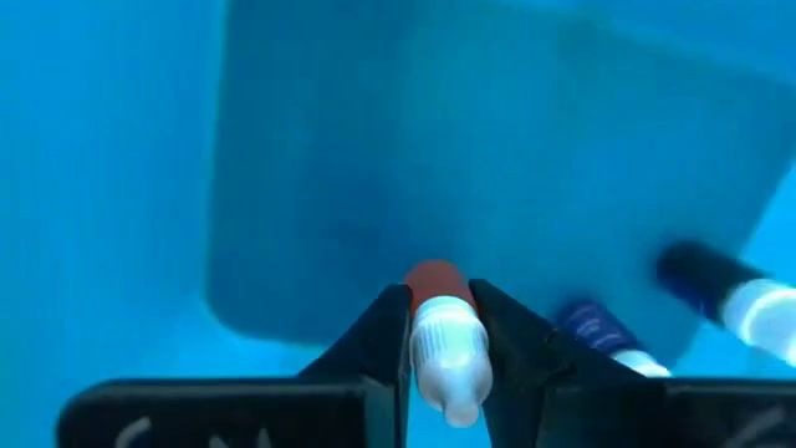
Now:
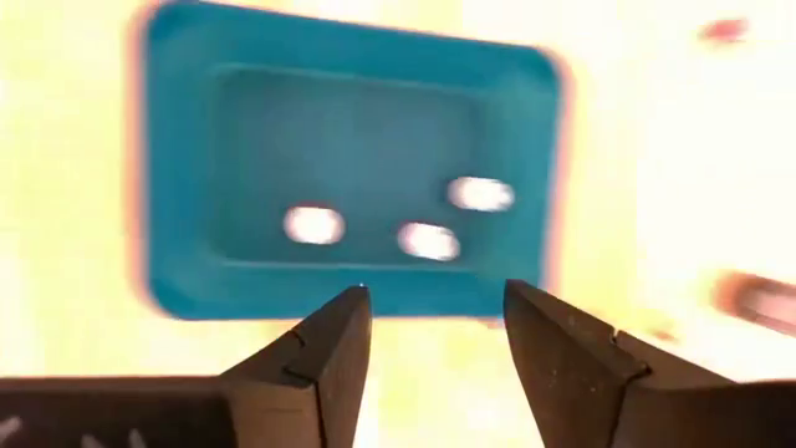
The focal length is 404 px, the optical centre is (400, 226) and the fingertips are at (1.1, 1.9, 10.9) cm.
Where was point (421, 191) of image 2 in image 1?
[621, 254]
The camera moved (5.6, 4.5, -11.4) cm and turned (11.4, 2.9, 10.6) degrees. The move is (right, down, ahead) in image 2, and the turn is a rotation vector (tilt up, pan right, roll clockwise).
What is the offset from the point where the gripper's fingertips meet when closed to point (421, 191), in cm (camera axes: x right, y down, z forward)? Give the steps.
Match in image 1: (621, 254)
Lens distortion: small
Without the rotation = (621, 254) rotated by (-11.4, -2.9, -10.6) degrees = (609, 295)
Disparity in x = 609 - 421 = 188 px
Pixels from centre = 609 - 400 = 209 px
Depth = (focal length × move right - pixels from centre × move ahead) / disparity = (404 × 5.6 - 209 × (-11.4)) / 188 = (2262.4 - (-2382.6)) / 188 = 4645 / 188 = 24.7 cm
Right of the camera = (x - centre x) × depth / focal length = (421 - 400) × 24.7 / 404 = 1.3 cm
Down from the camera = (y - centre y) × depth / focal length = (191 - 226) × 24.7 / 404 = -2.1 cm
Offset = (right, down, depth) - fingertips = (1.3, -2.1, 24.7) - (1.1, 1.9, 10.9) = (0.2, -4.0, 13.8) cm
Would closing now pinch that exact spot? no
